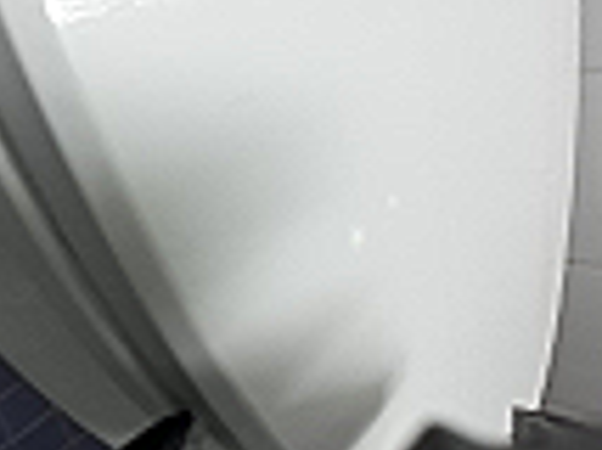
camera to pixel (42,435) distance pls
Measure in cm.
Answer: 52.9 centimetres
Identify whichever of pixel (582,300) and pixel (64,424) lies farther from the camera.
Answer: pixel (64,424)
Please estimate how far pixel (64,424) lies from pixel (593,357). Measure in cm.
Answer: 54.6 centimetres
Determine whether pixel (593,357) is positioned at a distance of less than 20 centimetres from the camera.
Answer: no
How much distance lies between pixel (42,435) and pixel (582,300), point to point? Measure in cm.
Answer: 55.7 centimetres
